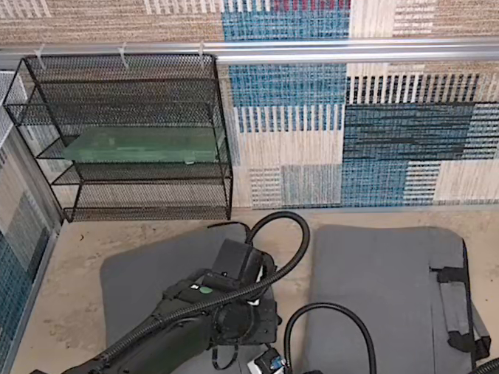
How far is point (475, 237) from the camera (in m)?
1.195
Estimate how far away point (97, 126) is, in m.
1.099
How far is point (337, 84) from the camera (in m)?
1.042
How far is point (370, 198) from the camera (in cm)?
125.3
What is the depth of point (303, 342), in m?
1.013
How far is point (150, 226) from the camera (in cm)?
121.4
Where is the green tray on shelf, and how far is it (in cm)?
(146, 146), 95.1 cm
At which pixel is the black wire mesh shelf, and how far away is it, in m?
(119, 136), 0.996 m
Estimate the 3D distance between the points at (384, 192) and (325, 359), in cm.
44.7
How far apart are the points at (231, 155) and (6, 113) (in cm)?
41.3
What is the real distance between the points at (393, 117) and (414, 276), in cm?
31.5
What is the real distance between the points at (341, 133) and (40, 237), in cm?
68.8
